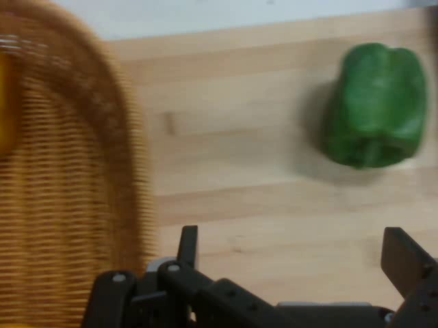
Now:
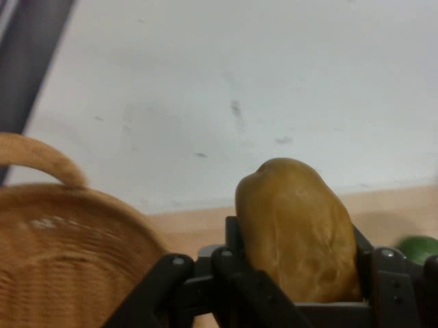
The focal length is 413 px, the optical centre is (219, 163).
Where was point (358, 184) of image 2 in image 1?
[317, 14]
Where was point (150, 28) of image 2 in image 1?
out of view
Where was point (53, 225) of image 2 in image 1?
out of view
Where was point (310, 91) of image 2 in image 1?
out of view
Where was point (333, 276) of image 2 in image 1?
out of view
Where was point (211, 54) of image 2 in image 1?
out of view
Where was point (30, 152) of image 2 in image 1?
out of view
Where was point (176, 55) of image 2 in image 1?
out of view
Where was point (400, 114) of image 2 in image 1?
out of view
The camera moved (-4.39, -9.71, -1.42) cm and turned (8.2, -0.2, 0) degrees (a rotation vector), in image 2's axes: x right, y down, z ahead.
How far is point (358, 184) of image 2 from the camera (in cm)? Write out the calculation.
Same point in image 1: (317, 14)
Lens distortion: small
Without the rotation = (317, 14) rotated by (-8.2, 0.2, 0) degrees = (315, 78)
Parallax in y = 78 − 184 = -106 px
Pixels from centre = 78 − 163 = -85 px
Depth = (focal length × move down − pixels from centre × move ahead) / parallax = (413 × (-9.71) − (-85) × (-1.42)) / (-106) = (-4010.23 − 120.7) / (-106) = -4130.93 / (-106) = 39.0 cm
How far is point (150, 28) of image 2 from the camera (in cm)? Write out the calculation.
Same point in image 1: out of view, so can't triangulate
Estimated depth ≈ 46.3 cm
